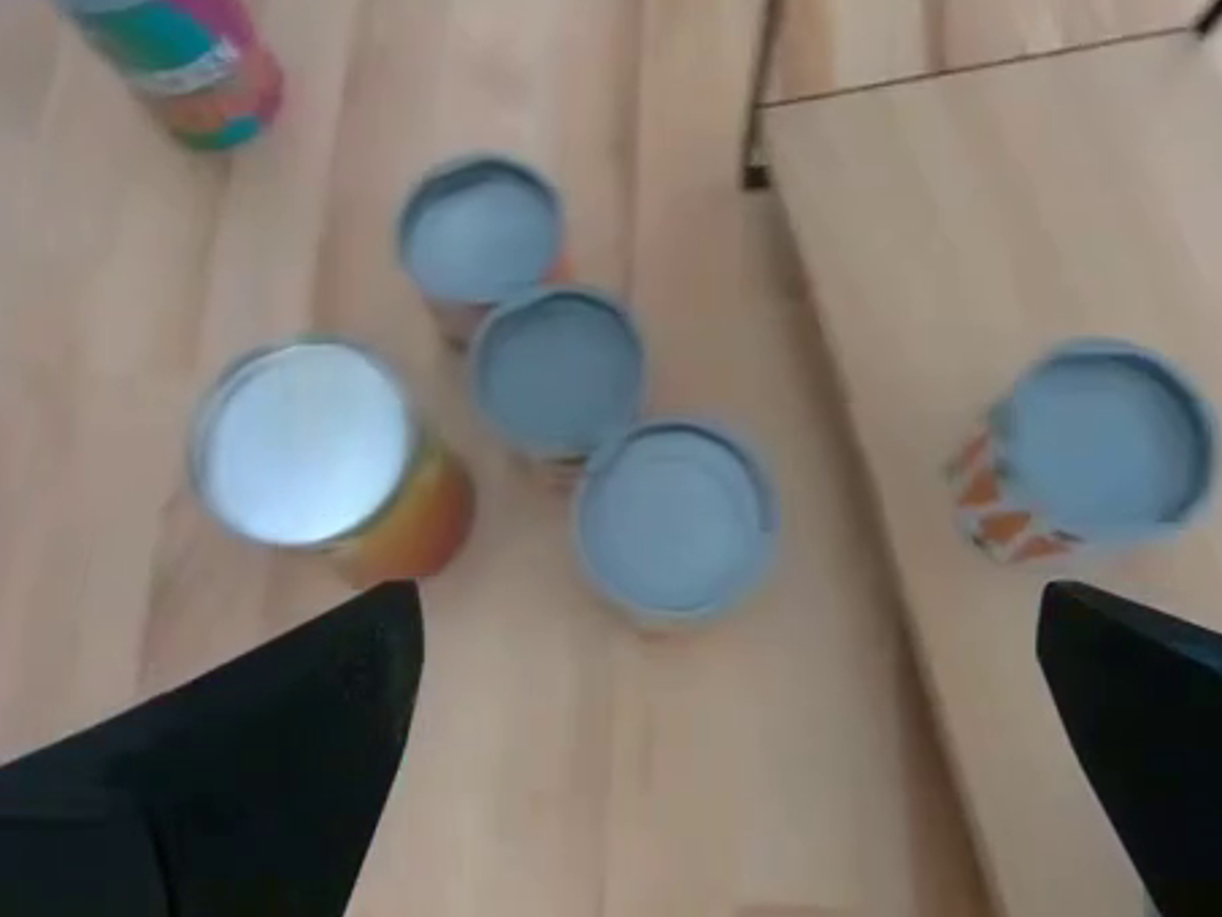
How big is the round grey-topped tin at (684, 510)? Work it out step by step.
Physical span ≈ 6.5 cm
Edges: (603, 593), (746, 449)
Span in the image = √((746 − 603)² + (593 − 449)²) = 203 px
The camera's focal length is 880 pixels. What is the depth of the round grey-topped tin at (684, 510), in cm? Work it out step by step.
Distance = focal length × physical span / span in the image = 880 × 6.5 / 203 = 28.2 cm
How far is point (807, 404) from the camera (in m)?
0.371
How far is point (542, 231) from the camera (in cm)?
33.5
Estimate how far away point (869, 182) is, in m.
0.350
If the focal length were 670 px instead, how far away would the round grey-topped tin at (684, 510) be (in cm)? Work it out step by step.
Distance = focal length × physical span / span in the image = 670 × 6.5 / 203 = 21.5 cm
